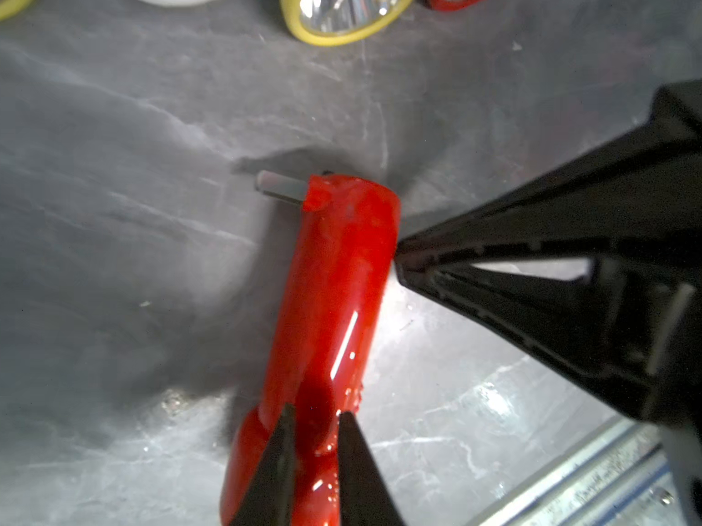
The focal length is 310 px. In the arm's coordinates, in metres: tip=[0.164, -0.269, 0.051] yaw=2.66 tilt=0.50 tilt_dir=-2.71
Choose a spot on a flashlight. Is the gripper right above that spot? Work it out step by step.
Flashlight: at (334, 11)
Where the gripper would land: (322, 427)
Offset right in the image ~ 0.014 m
Offset up in the image ~ 0.134 m
Image right, in the arm's axes = (cos(yaw), sin(yaw)) = (cos(2.66), sin(2.66)) = (-0.886, 0.463)
Image up, in the arm's axes = (-sin(yaw), cos(yaw)) = (-0.463, -0.886)
Move = offset right * image right + offset up * image up = 0.014 * (-0.886, 0.463) + 0.134 * (-0.463, -0.886) = (-0.074, -0.112) m
Goal = tip + move = (0.164, -0.269) + (-0.074, -0.112) = (0.090, -0.381) m
Length of the move = sqrt((-0.074)**2 + (-0.112)**2) = 0.134 m
Lined up (within 0.02 m)? 0.134 >= 0.02, so no
